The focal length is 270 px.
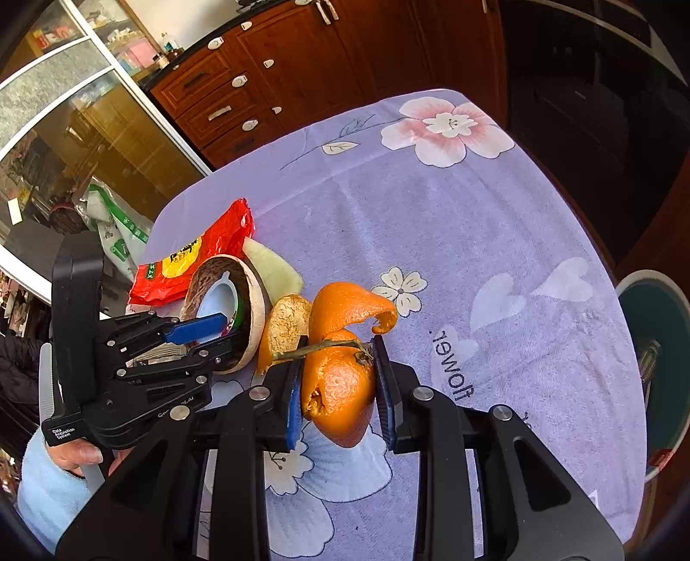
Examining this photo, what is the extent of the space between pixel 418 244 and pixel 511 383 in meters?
0.126

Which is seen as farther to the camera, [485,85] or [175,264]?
[485,85]

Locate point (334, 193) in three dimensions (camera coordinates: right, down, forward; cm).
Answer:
(-0.7, -8.7, 26.3)

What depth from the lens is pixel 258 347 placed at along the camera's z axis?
207 millimetres

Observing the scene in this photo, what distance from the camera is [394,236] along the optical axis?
214mm

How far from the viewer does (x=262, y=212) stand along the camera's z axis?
0.958 feet

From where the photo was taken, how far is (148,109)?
0.754 meters

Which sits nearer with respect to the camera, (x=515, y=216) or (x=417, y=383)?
(x=417, y=383)

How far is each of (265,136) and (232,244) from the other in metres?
1.102

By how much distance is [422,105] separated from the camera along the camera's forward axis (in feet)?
0.970

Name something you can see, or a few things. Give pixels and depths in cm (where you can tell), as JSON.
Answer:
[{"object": "pale rind slice", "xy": [272, 268], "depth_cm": 23.3}, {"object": "teal-lined bin", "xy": [656, 358]}, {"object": "orange peel", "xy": [341, 380], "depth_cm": 9.4}]

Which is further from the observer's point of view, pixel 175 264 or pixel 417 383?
pixel 175 264

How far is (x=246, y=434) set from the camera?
60 millimetres

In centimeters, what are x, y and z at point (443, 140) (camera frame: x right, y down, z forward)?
(11.2, -15.0, 24.8)

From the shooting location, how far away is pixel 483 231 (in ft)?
0.614

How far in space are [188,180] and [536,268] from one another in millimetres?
1316

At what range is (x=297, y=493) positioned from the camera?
14.1cm

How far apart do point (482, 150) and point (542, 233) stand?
11.4cm
